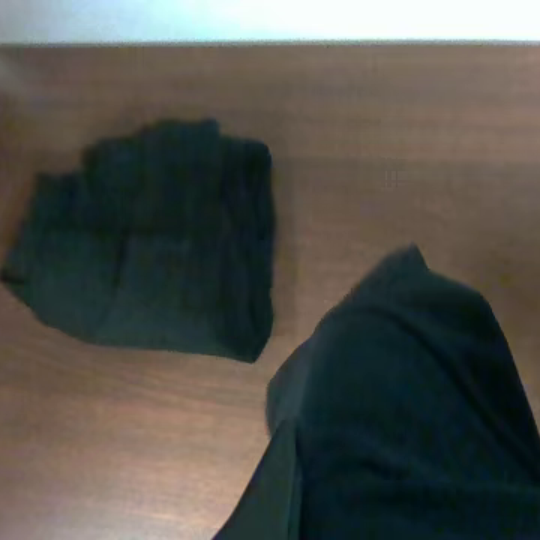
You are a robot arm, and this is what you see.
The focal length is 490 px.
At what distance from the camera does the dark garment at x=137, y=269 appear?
421 mm
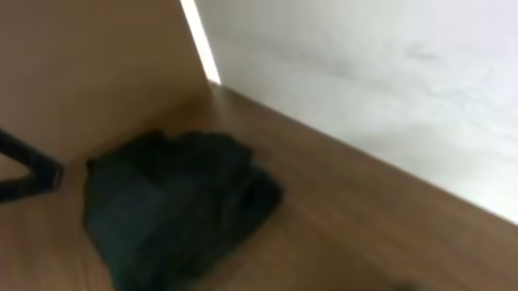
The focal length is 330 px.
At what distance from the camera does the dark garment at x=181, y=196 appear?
383 mm
